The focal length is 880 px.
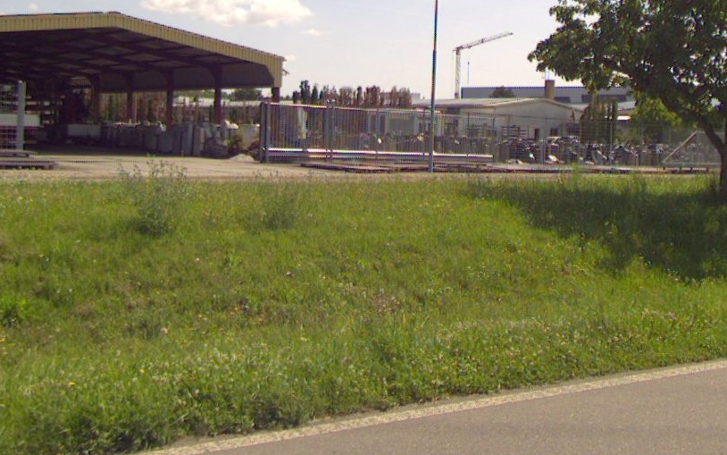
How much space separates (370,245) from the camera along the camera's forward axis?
9.64 m

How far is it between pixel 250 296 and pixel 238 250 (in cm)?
78

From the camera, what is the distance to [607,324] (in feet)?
22.7

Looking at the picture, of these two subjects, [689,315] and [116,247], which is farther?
[116,247]

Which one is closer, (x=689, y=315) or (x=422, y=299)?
(x=689, y=315)

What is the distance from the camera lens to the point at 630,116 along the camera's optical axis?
78923mm

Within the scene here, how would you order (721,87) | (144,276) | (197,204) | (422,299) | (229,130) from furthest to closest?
(229,130)
(721,87)
(197,204)
(422,299)
(144,276)

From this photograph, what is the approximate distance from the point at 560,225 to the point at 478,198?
4.16 ft

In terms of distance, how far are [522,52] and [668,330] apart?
7952mm

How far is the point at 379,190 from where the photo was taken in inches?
463

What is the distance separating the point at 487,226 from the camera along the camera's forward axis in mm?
10763

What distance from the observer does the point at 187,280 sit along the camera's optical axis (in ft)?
26.3

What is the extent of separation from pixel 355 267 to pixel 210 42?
86.1ft

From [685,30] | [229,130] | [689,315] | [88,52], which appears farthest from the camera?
[88,52]

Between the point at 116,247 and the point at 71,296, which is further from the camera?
the point at 116,247

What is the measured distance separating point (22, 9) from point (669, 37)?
908 inches

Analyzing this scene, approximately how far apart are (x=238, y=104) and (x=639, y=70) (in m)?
57.5

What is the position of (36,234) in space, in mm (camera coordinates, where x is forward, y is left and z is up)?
(8109, 3045, -60)

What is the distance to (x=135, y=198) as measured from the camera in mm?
8702

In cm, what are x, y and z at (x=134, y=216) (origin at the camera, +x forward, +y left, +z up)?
(893, 234, 11)

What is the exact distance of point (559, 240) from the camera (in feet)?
36.1

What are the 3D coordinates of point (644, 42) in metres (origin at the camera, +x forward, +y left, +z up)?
(13.14, -4.21, 2.67)

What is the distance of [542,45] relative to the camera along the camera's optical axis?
614 inches
